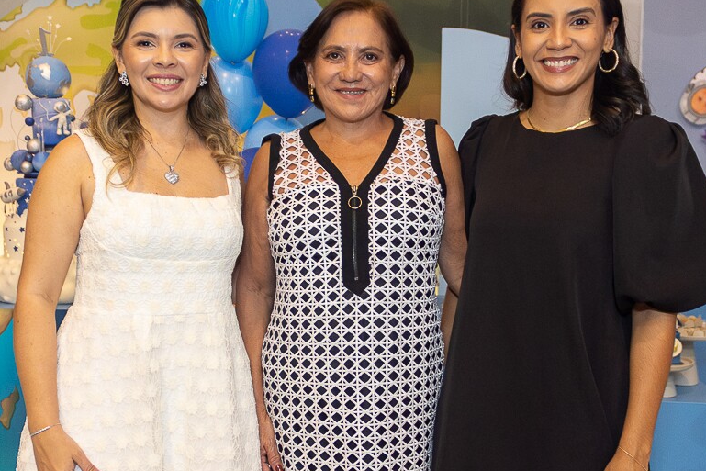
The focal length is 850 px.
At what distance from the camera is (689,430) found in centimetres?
286

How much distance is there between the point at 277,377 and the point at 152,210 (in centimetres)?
46

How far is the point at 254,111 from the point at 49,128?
1.06 meters

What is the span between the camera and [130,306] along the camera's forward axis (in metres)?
1.73

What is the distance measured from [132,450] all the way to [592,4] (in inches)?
49.3

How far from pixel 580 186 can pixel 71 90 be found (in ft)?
19.4

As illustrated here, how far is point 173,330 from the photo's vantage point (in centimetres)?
174

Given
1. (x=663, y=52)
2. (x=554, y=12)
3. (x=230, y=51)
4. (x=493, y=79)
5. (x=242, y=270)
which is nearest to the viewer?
(x=554, y=12)

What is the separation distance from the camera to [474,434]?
5.57 ft

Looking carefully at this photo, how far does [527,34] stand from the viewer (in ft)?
5.56

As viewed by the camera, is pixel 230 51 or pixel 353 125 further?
pixel 230 51

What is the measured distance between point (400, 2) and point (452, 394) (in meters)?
5.08

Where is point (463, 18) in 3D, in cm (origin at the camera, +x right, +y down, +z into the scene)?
(82, -160, 633)

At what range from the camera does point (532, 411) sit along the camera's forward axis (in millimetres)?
1661

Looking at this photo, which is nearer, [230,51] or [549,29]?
[549,29]

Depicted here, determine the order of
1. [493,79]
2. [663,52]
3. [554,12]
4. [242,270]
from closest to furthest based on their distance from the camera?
[554,12], [242,270], [493,79], [663,52]

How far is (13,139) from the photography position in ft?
22.2

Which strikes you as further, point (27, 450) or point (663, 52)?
point (663, 52)

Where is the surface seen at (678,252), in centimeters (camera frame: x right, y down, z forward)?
(60, 3, 158)

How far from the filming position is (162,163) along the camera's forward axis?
5.92 feet

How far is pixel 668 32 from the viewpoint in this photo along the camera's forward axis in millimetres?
5872

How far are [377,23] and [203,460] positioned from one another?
994mm

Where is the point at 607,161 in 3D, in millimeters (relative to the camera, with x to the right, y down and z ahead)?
(486, -142, 1629)
